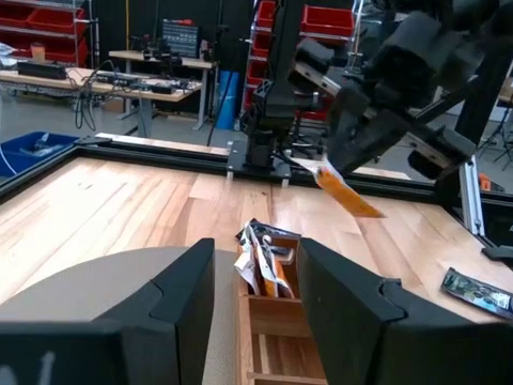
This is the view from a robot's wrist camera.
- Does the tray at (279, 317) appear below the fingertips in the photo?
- yes
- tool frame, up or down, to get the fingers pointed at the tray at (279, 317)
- down
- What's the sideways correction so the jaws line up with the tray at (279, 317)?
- 3.5 cm to the right
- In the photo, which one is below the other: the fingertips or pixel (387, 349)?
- pixel (387, 349)
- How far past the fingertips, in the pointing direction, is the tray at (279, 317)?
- 14.7 cm
